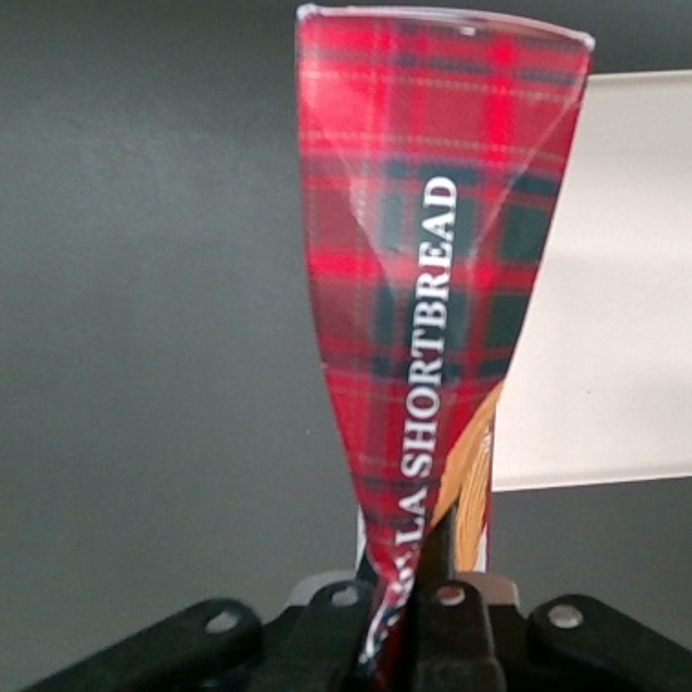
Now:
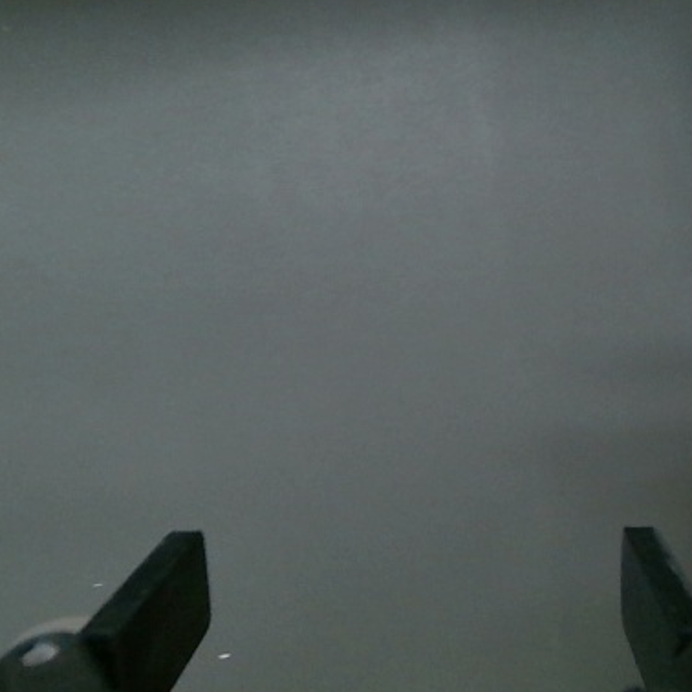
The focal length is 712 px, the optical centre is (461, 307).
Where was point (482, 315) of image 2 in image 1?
[31, 495]
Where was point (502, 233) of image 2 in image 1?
[74, 394]
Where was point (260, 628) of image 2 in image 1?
out of view
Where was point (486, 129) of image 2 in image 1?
[73, 258]
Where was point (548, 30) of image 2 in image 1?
[172, 154]
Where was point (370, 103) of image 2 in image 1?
out of view
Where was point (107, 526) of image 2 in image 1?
out of view
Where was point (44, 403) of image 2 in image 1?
out of view
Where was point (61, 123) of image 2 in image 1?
out of view
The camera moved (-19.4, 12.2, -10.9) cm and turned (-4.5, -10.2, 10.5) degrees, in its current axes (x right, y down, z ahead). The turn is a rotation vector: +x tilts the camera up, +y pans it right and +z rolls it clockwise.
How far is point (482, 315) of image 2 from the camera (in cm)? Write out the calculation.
In image 1: (31, 495)
Lens distortion: small
Without the rotation = (31, 495) rotated by (4.5, 10.2, -10.5) degrees = (226, 481)
Shift in x = 226 - 482 = -256 px
Pixels from centre = 226 - 461 = -235 px
Depth = (focal length * move right - pixels from centre * move ahead) / shift = (712 * (-19.4) - (-235) * (-10.9)) / (-256) = (-13812.8 - 2561.5) / (-256) = -16374.3 / (-256) = 64.0 cm
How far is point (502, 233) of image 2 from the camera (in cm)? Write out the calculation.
In image 1: (74, 394)
Lens distortion: small
Without the rotation = (74, 394) rotated by (4.5, 10.2, -10.5) degrees = (242, 386)
Shift in x = 242 - 502 = -260 px
Pixels from centre = 242 - 461 = -219 px
Depth = (focal length * move right - pixels from centre * move ahead) / shift = (712 * (-19.4) - (-219) * (-10.9)) / (-260) = (-13812.8 - 2387.1) / (-260) = -16199.9 / (-260) = 62.3 cm
